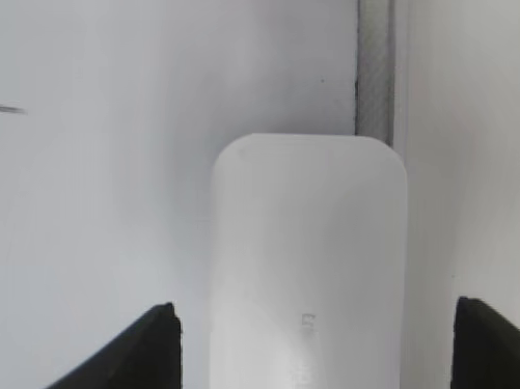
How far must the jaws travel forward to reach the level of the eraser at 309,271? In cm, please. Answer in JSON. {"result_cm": 4.4}
